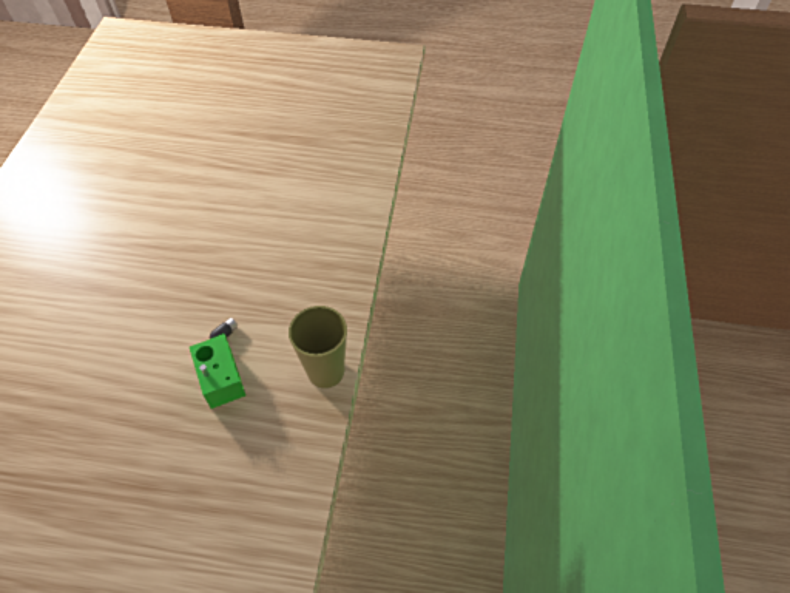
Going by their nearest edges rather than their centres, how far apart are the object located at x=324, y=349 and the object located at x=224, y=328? 12.2 cm
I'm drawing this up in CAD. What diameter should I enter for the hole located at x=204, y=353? 2.5 cm
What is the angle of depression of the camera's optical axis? 56 degrees
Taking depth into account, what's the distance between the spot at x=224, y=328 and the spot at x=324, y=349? 15.2 cm
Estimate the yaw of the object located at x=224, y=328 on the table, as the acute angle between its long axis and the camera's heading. 44 degrees
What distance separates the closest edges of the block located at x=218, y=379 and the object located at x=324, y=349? 8.4 cm
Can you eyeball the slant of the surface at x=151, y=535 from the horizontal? 0 degrees
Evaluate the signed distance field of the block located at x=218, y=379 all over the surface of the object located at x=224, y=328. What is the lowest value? 1.3 cm
